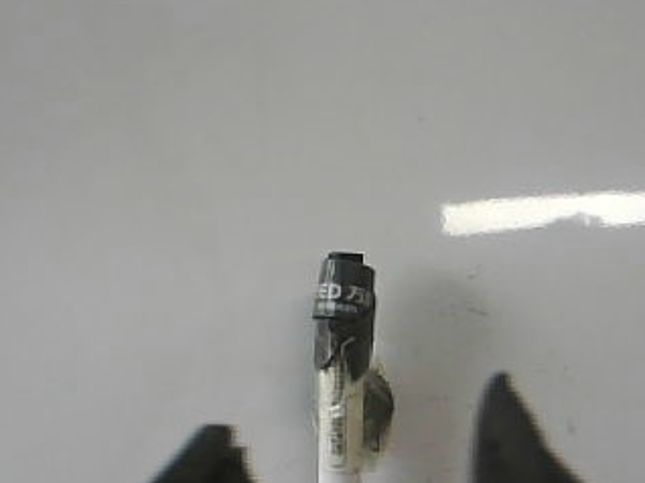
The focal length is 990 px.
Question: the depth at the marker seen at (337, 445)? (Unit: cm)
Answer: 33.7 cm.

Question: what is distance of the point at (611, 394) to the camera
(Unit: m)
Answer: About 0.360 m from the camera.

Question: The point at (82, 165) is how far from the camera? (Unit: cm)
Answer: Estimated at 37.8 cm.

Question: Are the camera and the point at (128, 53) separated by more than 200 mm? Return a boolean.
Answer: true

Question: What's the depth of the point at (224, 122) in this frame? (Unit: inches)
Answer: About 14.7 in from the camera.

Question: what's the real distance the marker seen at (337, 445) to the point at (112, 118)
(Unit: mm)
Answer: Best guess: 148 mm.

